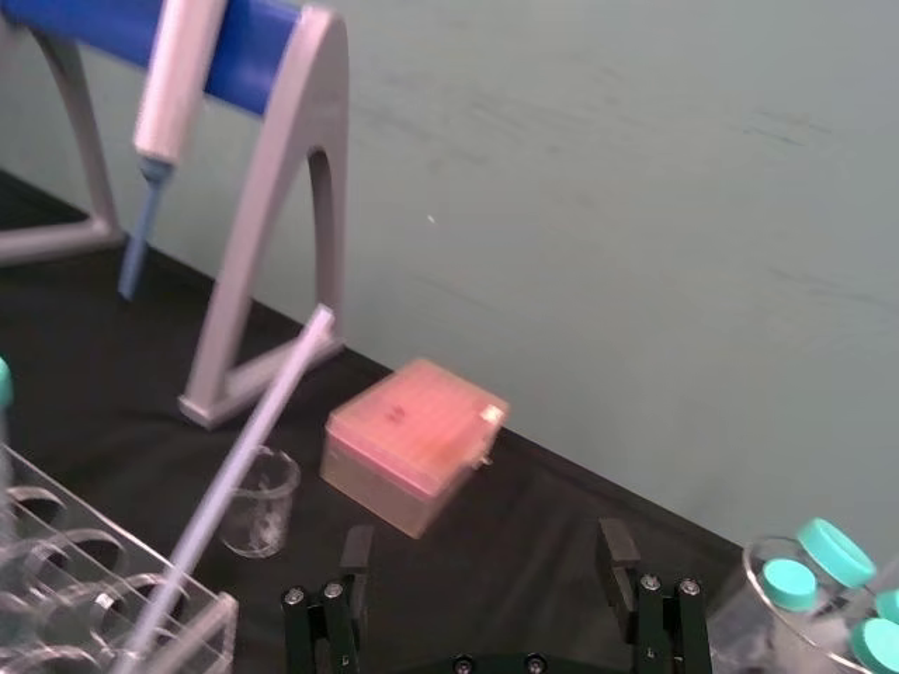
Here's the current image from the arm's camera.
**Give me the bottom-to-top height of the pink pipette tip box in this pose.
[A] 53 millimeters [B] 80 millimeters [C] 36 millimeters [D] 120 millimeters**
A

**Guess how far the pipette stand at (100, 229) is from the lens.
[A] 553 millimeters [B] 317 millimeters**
A

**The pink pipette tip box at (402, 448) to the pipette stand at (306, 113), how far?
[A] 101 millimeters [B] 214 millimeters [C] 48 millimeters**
B

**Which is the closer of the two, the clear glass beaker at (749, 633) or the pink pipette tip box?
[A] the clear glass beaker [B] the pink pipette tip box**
A

